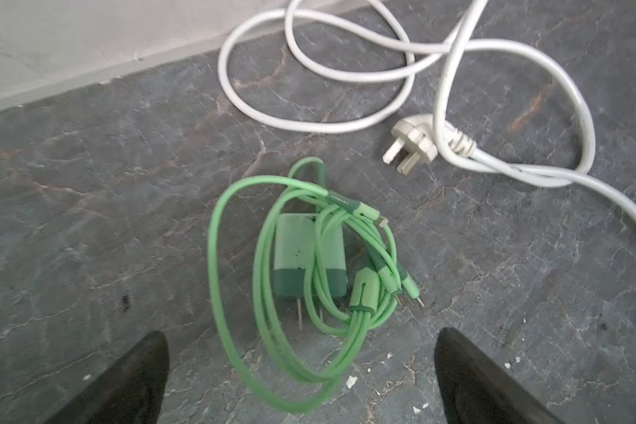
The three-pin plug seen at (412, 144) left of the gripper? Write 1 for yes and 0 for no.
0
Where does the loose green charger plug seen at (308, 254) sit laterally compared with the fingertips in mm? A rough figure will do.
5 millimeters to the right.
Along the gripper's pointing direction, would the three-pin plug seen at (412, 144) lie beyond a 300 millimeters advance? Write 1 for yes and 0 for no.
0
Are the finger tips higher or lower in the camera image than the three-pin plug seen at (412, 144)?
Lower.
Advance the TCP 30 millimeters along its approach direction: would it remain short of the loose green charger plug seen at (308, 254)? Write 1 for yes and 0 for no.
1
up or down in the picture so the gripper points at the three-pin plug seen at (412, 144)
Up.
